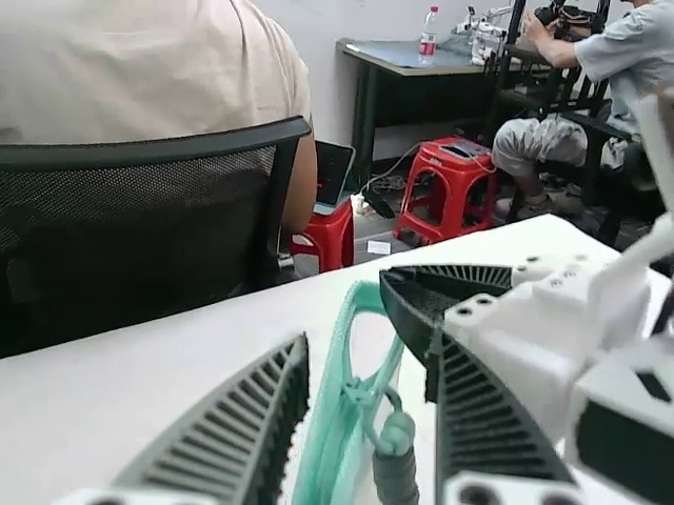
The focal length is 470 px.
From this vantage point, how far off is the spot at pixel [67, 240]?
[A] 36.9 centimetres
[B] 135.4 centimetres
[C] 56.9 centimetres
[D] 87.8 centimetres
[C]
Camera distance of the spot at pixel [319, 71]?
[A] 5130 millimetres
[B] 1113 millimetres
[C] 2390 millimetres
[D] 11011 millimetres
[C]
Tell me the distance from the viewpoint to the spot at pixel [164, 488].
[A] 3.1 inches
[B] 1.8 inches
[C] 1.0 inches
[A]
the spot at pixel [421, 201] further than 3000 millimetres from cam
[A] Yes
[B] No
[B]
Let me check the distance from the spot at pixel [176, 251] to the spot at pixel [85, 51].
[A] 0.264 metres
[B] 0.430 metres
[A]
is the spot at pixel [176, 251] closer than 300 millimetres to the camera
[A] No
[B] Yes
[A]
